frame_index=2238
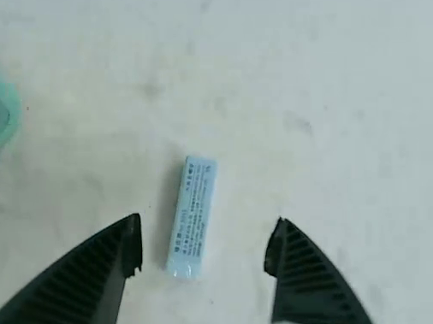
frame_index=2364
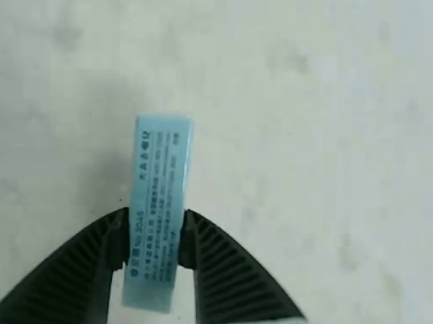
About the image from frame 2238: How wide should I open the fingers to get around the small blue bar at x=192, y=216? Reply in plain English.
15 millimetres or so.
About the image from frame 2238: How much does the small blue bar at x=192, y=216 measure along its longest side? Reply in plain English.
57 millimetres end to end.
